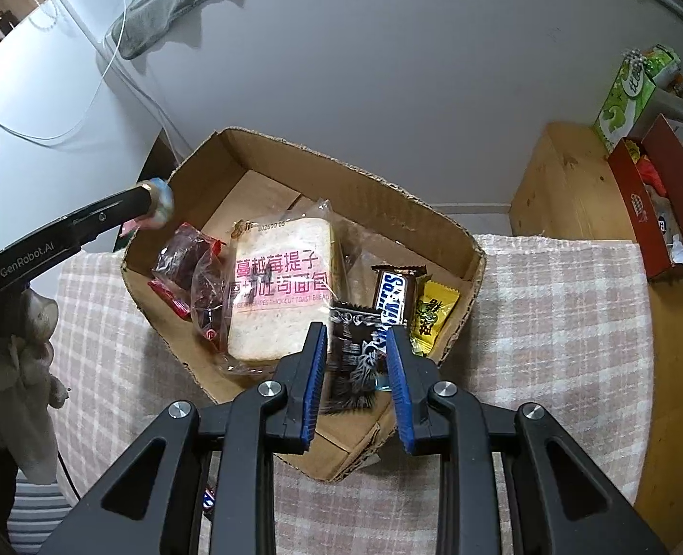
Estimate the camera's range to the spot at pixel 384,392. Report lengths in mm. 196
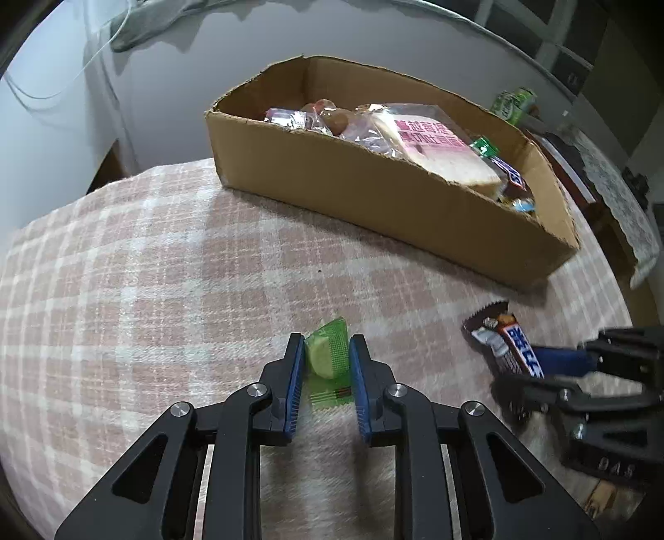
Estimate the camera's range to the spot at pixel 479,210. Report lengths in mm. 110
